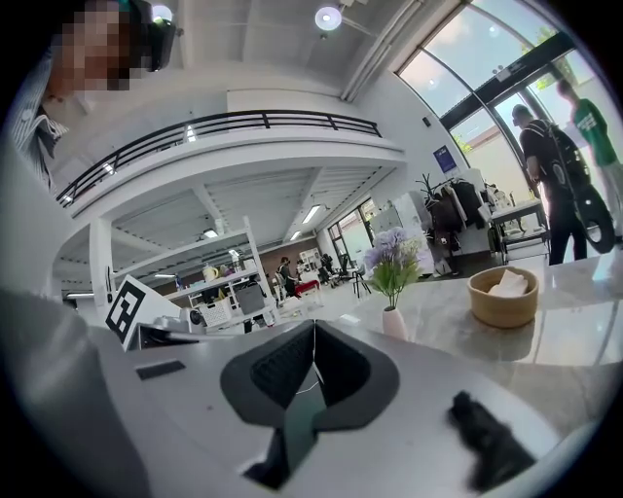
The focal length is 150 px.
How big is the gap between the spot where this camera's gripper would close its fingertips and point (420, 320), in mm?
498

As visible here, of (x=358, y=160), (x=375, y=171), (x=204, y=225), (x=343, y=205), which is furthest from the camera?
(x=343, y=205)

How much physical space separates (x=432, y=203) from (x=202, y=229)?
4761 mm

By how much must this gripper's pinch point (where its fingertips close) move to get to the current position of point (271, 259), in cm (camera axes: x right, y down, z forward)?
(-139.9, 31.6, 468.5)

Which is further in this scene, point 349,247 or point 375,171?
point 349,247

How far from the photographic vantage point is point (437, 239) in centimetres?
202.3

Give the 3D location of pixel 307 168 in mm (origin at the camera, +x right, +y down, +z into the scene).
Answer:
(-115, -1467, 2527)

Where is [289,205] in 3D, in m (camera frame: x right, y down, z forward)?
(-0.633, -1.132, 3.815)

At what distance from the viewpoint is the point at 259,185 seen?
2.514 m

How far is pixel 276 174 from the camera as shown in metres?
2.402

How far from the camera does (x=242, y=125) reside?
1.848 metres

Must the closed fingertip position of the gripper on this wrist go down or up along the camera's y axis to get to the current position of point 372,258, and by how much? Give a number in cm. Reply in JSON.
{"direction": "up", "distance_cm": 3.0}

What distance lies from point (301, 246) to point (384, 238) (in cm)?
487.9

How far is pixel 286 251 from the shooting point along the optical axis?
4.976 m

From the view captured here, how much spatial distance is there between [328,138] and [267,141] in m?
0.914

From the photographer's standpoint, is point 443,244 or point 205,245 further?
point 443,244

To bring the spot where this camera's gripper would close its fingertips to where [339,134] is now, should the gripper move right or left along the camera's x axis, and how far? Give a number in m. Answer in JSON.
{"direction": "right", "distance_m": 0.419}

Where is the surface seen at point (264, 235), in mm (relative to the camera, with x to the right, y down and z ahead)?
(-1588, -398, 4629)

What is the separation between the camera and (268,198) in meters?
3.106

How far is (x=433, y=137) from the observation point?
1.966 meters

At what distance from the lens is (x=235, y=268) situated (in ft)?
4.733

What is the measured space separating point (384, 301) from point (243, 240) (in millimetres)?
1753

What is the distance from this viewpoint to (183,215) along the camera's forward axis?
7.618ft

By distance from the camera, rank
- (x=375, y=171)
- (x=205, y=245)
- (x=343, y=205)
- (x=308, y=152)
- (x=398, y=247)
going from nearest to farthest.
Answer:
1. (x=398, y=247)
2. (x=205, y=245)
3. (x=308, y=152)
4. (x=375, y=171)
5. (x=343, y=205)

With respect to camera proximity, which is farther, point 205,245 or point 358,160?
point 358,160

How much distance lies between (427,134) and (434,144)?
0.842 ft

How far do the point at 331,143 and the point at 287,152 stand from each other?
766mm
